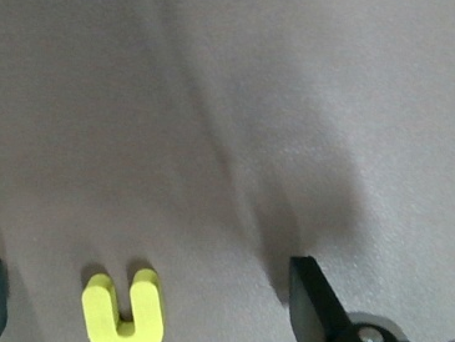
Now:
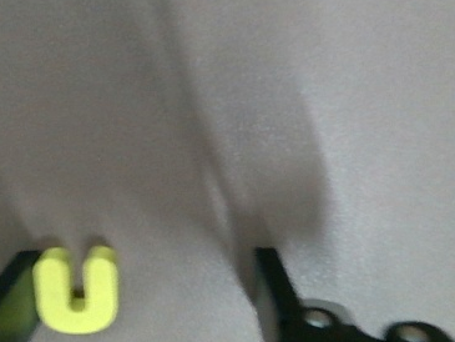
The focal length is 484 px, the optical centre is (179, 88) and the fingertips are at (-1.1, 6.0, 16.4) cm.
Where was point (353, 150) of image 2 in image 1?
[400, 167]
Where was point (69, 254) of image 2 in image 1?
[113, 279]
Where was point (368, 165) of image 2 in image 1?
[417, 182]
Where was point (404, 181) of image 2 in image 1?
out of view
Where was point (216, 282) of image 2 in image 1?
[257, 298]
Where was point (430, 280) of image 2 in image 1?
out of view
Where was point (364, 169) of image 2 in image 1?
[413, 186]
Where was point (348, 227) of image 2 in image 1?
[400, 246]
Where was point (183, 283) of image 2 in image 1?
[224, 300]
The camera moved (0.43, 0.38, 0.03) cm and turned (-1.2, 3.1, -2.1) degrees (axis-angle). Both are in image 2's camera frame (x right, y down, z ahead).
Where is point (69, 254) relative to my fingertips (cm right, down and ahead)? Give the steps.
Same point in image 1: (113, 279)
Lens distortion: small
Corrected for the turn = (113, 279) rotated by (1.2, -3.1, 2.1) degrees = (80, 266)
Disparity in y = 266 - 254 = 12 px
Pixels from centre = 266 - 88 = 178 px
Depth = (focal length * move down - pixels from centre * move ahead) / disparity = (484 * 0.38 - 178 * 0.03) / 12 = (183.92 - 5.34) / 12 = 178.58 / 12 = 14.9 cm
Right of the camera = (x - centre x) * depth / focal length = (69 - 179) * 14.9 / 484 = -3.4 cm
Down from the camera = (y - centre y) * depth / focal length = (254 - 88) * 14.9 / 484 = 5.1 cm
From the fingertips = (right, down, depth) - fingertips = (-3.4, 5.1, 14.9) - (-1.1, 6.0, 16.4) = (-2.3, -0.9, -1.5) cm
Between the fingers? maybe
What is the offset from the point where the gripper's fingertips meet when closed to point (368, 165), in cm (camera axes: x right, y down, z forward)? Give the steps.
Same point in image 1: (417, 182)
Lens distortion: small
Corrected for the turn = (417, 182) rotated by (1.2, -3.1, 2.1) degrees = (381, 177)
Disparity in x = 381 - 368 = 13 px
Pixels from centre = 381 - 179 = 202 px
Depth = (focal length * move right - pixels from centre * move ahead) / disparity = (484 * 0.43 - 202 * 0.03) / 13 = (208.12 - 6.06) / 13 = 202.06 / 13 = 15.5 cm
Right of the camera = (x - centre x) * depth / focal length = (368 - 179) * 15.5 / 484 = 6.1 cm
Down from the camera = (y - centre y) * depth / focal length = (165 - 88) * 15.5 / 484 = 2.5 cm
From the fingertips = (right, down, depth) - fingertips = (6.1, 2.5, 15.5) - (-1.1, 6.0, 16.4) = (7.2, -3.5, -0.9) cm
Between the fingers? no
